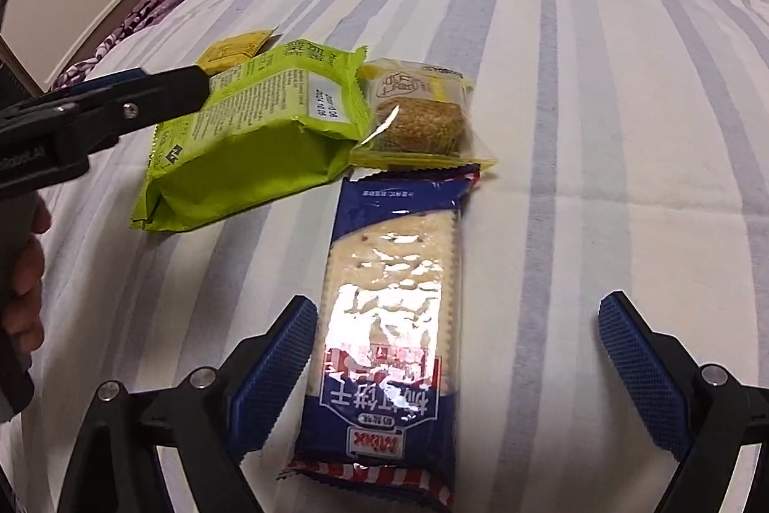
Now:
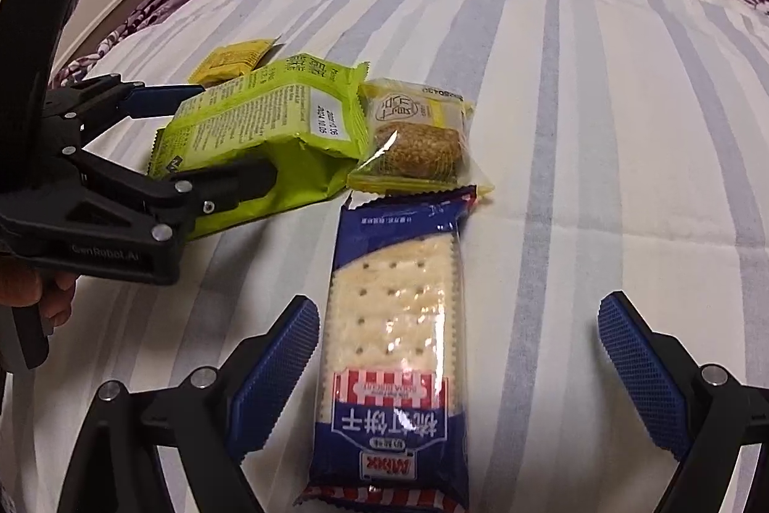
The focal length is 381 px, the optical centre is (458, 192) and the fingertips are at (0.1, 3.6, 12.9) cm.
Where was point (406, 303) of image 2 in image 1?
[403, 278]
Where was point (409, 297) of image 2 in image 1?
[407, 272]
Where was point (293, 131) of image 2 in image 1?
[292, 114]
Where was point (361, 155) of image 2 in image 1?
[360, 137]
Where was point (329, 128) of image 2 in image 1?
[328, 111]
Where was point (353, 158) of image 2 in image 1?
[353, 139]
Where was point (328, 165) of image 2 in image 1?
[328, 148]
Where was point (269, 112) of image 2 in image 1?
[268, 97]
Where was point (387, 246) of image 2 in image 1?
[387, 219]
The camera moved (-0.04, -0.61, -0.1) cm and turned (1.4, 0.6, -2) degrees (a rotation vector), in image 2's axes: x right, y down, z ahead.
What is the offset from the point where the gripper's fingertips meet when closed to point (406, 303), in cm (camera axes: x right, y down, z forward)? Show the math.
Match in image 1: (403, 278)
Lens distortion: too large to triangulate
Depth ≈ 11.8 cm
Right of the camera ≈ -1.7 cm
Down from the camera ≈ 3.6 cm
Offset = (right, down, depth) − fingertips = (-1.7, 3.6, 11.8) − (0.1, 3.6, 12.9) = (-1.8, 0.0, -1.1) cm
Between the fingers? yes
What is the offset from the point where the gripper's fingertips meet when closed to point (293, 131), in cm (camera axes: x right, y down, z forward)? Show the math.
Match in image 1: (292, 114)
Lens distortion: too large to triangulate
Depth ≈ 14.6 cm
Right of the camera ≈ -6.9 cm
Down from the camera ≈ -2.5 cm
Offset = (right, down, depth) − fingertips = (-6.9, -2.5, 14.6) − (0.1, 3.6, 12.9) = (-7.0, -6.1, 1.7) cm
Between the fingers? no
